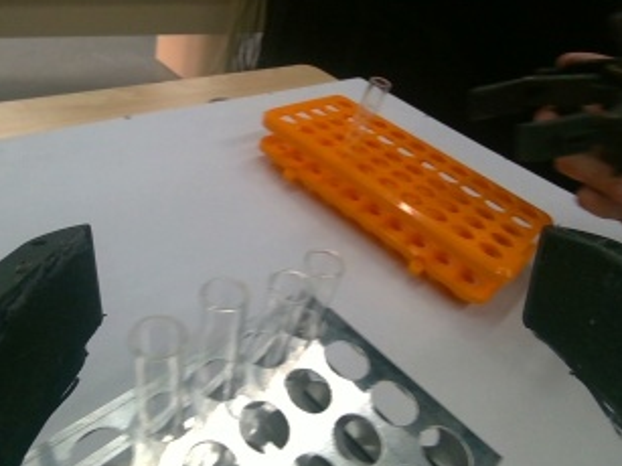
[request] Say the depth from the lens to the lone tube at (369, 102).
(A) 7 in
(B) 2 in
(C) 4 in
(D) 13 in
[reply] D
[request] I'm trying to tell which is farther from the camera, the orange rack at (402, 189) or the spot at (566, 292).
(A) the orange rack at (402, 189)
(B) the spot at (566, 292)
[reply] A
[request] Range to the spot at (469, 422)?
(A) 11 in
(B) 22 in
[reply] A
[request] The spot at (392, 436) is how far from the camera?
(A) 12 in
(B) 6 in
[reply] B
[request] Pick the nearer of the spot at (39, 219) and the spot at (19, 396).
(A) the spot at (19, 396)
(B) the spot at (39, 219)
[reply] A
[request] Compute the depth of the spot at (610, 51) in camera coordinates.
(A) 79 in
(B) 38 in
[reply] B
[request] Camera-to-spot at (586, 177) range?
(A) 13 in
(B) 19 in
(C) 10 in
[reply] A
